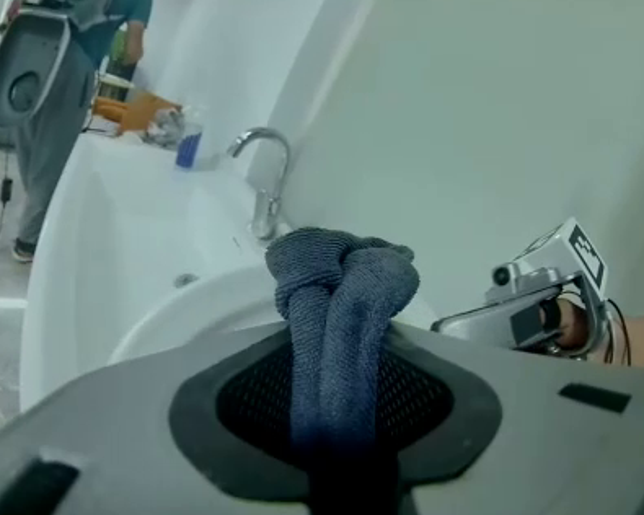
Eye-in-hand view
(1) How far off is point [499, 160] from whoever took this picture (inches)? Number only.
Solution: 18.6
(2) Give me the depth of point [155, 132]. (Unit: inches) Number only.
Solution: 45.2
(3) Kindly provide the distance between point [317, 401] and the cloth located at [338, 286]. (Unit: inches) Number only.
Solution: 1.7
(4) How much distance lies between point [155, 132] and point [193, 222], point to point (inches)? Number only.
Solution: 37.7
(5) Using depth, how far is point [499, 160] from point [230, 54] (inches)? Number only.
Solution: 50.3
